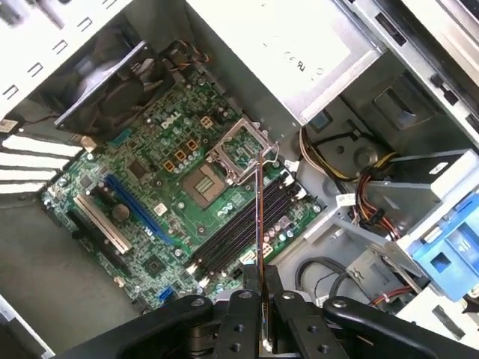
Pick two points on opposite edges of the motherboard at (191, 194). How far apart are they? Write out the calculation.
True size ~ 24.6 cm
Edges: (103, 266), (265, 135)
Size in pixels = sqrt((265 - 103)**2 + (266 - 135)**2) = 208 px
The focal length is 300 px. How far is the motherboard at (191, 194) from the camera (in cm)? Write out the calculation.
Depth = focal length * true size / size in pixels = 300 * 24.6 / 208 = 35.5 cm
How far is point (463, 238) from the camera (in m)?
0.202
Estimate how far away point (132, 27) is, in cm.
21.6
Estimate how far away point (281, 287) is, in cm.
13.3
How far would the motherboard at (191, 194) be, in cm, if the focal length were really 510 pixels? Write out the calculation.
Depth = focal length * true size / size in pixels = 510 * 24.6 / 208 = 60.3 cm
